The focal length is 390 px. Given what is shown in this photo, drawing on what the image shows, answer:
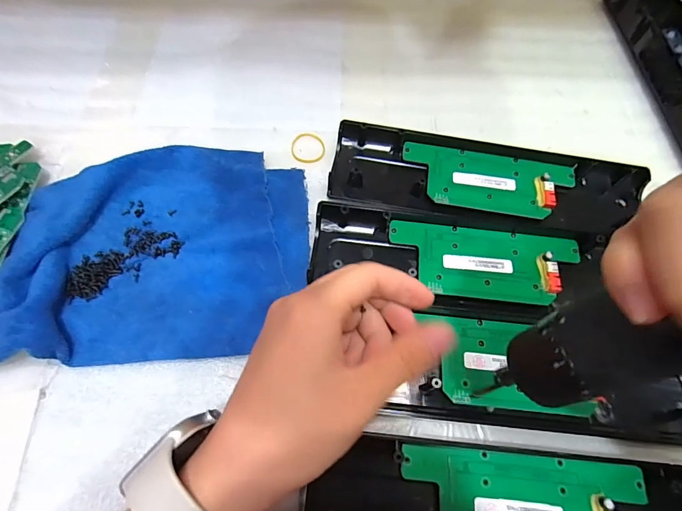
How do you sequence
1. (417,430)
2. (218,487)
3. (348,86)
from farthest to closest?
(348,86) > (417,430) > (218,487)

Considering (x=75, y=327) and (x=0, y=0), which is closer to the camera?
(x=75, y=327)

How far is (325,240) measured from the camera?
0.284 m

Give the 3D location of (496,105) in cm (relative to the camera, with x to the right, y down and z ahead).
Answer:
(13.9, -13.5, 34.6)

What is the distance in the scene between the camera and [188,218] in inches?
11.27

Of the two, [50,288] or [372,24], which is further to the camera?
[372,24]

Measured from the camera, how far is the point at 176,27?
375mm

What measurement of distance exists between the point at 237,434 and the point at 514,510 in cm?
16.5

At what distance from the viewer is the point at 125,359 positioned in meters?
0.247

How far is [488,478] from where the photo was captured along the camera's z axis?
219 mm

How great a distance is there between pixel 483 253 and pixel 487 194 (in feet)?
0.175

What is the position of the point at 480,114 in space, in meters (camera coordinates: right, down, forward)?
(0.124, -0.126, 0.342)

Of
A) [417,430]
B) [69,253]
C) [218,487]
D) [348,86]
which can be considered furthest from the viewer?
[348,86]

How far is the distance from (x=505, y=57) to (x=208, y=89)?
0.284 m

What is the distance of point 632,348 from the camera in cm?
12.1

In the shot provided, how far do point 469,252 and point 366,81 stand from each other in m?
0.193

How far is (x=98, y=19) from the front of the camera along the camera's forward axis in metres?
0.383

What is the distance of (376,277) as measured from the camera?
0.644ft

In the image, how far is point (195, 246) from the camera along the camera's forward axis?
0.907 feet

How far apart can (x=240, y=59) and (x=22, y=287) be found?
0.828ft

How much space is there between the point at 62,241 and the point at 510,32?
17.47 inches

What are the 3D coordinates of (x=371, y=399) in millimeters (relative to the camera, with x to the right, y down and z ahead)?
(13, 62, 165)

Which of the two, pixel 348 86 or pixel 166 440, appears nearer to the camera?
pixel 166 440
